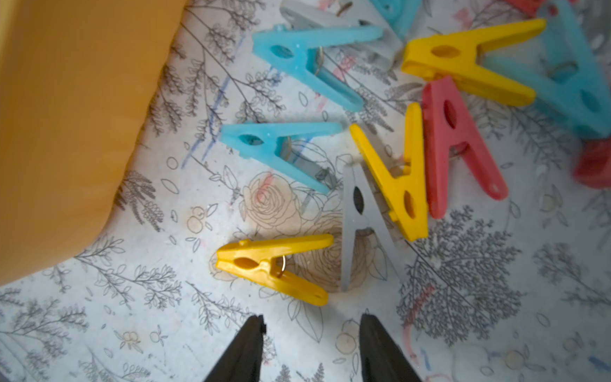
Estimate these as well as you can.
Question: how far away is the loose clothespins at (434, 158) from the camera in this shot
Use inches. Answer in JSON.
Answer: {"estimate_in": 3.9}

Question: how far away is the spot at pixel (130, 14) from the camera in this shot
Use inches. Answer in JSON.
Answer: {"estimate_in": 3.7}

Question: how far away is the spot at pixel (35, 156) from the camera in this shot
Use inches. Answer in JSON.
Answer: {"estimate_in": 3.2}

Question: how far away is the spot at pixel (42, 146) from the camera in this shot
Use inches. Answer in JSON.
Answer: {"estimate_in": 3.2}

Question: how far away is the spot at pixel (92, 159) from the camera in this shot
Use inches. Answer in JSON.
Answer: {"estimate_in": 4.0}

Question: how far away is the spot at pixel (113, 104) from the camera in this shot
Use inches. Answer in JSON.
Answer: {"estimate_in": 4.0}

